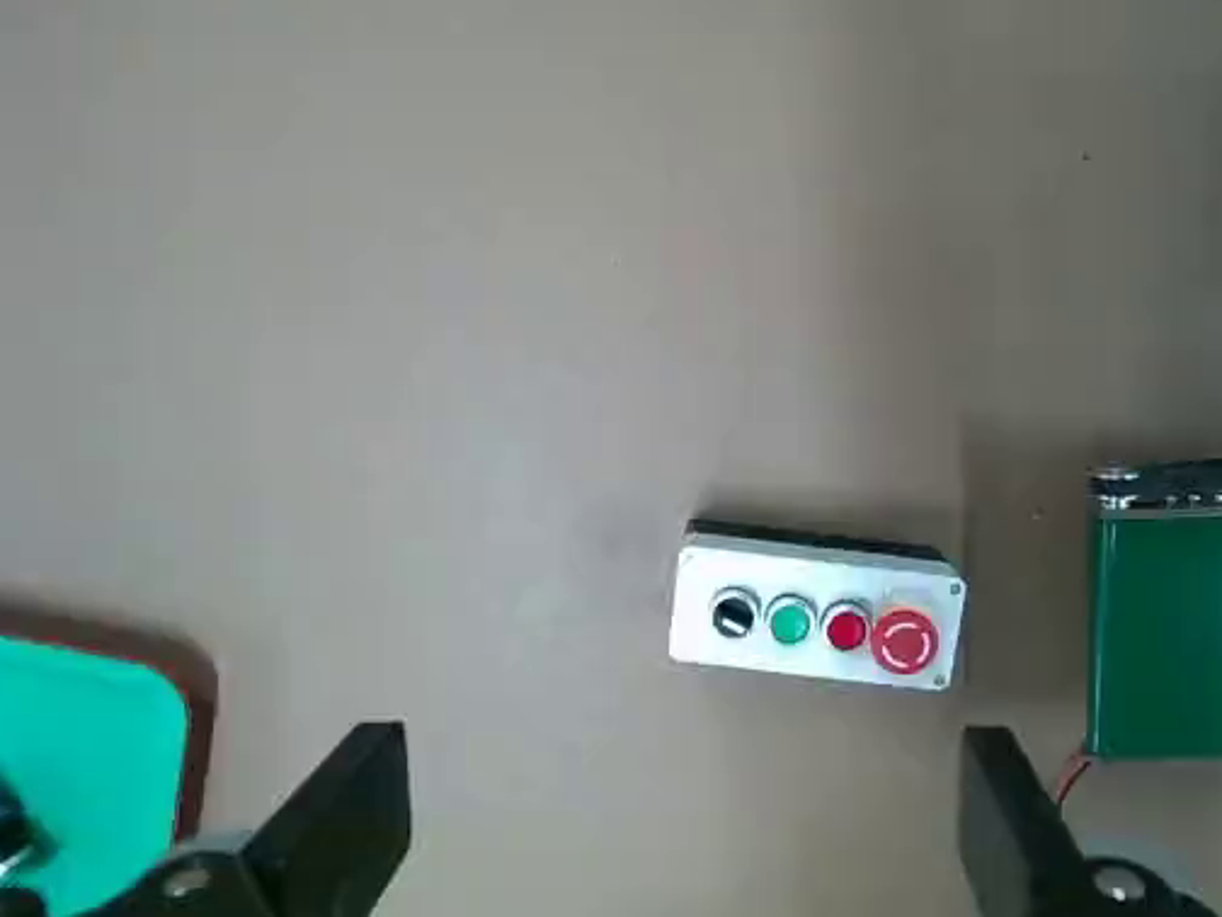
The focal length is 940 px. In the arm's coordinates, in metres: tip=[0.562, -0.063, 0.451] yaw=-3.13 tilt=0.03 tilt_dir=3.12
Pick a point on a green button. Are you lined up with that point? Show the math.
Green button: at (789, 617)
Going straight down, the gripper lands at: (719, 424)
Error right in the image ~ 0.041 m
Error up in the image ~ -0.104 m
Image right, in the arm's axes = (cos(yaw), sin(yaw)) = (cos(-3.13), sin(-3.13)) = (-1.000, -0.012)
Image up, in the arm's axes = (-sin(yaw), cos(yaw)) = (0.012, -1.000)
Move = error right * image right + error up * image up = 0.041 * (-1.000, -0.012) + (-0.104) * (0.012, -1.000) = (-0.042, 0.104) m
Target = tip + move = (0.562, -0.063) + (-0.042, 0.104) = (0.520, 0.041) m
Length of the move = sqrt((-0.042)**2 + 0.104**2) = 0.112 m
Lined up (within 0.02 m)? 0.112 >= 0.02, so no
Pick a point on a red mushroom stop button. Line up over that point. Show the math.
Red mushroom stop button: at (908, 639)
Going straight down, the gripper lands at: (719, 424)
Error right in the image ~ 0.108 m
Error up in the image ~ -0.114 m
Image right, in the arm's axes = (cos(yaw), sin(yaw)) = (cos(-3.13), sin(-3.13)) = (-1.000, -0.012)
Image up, in the arm's axes = (-sin(yaw), cos(yaw)) = (0.012, -1.000)
Move = error right * image right + error up * image up = 0.108 * (-1.000, -0.012) + (-0.114) * (0.012, -1.000) = (-0.109, 0.113) m
Target = tip + move = (0.562, -0.063) + (-0.109, 0.113) = (0.453, 0.050) m
Length of the move = sqrt((-0.109)**2 + 0.113**2) = 0.157 m
Lined up before moving (within 0.02 m)? 0.157 >= 0.02, so no
